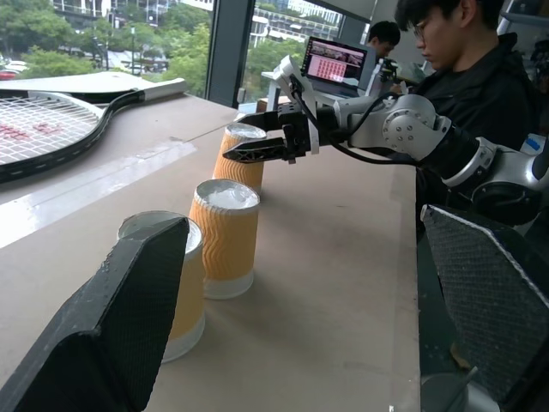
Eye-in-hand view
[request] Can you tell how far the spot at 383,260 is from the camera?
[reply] Depth: 39.3 centimeters.
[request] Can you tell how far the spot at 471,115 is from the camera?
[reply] Depth: 79.5 centimeters.
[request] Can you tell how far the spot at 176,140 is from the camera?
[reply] Depth: 55.4 centimeters.
